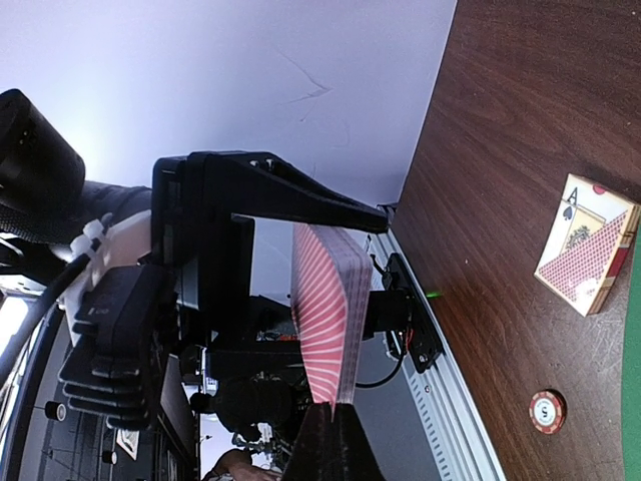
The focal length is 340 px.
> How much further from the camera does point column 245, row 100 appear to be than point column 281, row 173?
310 mm.
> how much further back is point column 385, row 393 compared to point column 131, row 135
96 mm.
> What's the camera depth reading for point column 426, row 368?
440 mm.
